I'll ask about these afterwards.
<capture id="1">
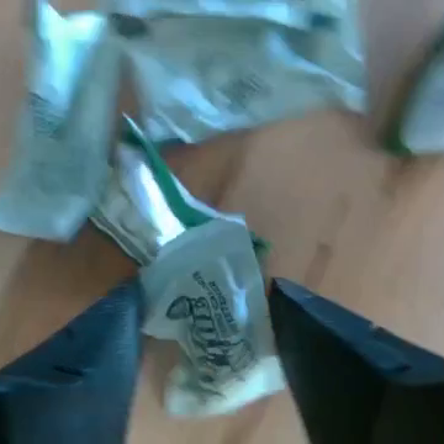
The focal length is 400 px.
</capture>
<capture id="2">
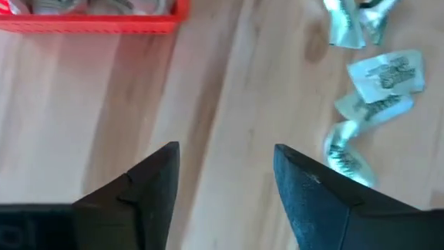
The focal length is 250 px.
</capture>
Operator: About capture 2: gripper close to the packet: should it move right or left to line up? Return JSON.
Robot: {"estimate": "right"}
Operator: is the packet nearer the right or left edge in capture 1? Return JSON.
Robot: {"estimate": "left"}
